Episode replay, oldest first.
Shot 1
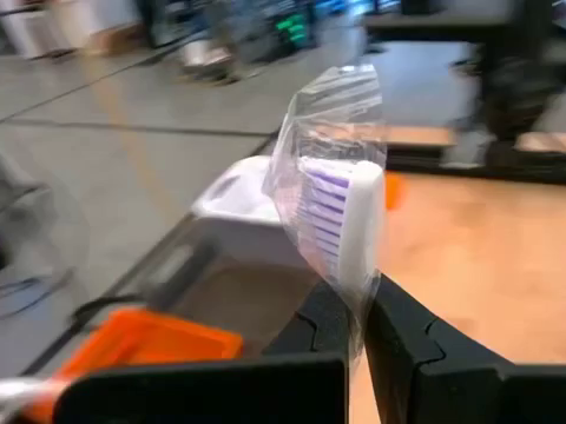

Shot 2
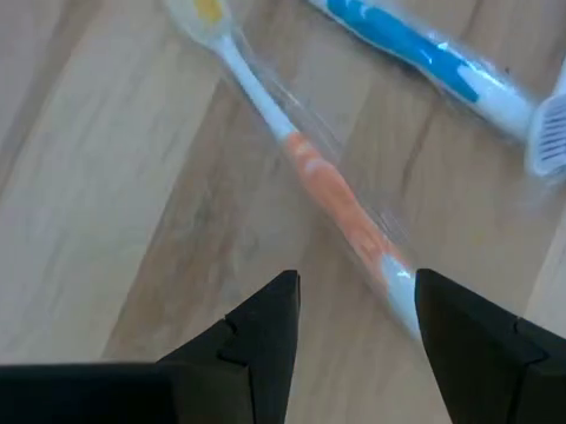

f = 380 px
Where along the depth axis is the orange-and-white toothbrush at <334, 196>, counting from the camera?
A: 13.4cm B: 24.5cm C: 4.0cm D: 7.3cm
A
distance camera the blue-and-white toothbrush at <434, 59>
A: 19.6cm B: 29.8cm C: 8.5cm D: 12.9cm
D
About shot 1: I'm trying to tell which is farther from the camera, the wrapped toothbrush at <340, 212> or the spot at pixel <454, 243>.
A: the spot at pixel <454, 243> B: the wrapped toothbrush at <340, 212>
A
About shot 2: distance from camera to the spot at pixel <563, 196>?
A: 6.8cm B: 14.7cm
B
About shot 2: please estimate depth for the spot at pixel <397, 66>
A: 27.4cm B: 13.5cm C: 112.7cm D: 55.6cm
B
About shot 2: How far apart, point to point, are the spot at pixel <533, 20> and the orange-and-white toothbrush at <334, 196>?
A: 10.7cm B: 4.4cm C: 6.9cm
A
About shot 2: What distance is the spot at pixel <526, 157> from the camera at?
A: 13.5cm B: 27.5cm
A
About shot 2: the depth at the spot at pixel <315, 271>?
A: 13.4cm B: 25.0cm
A
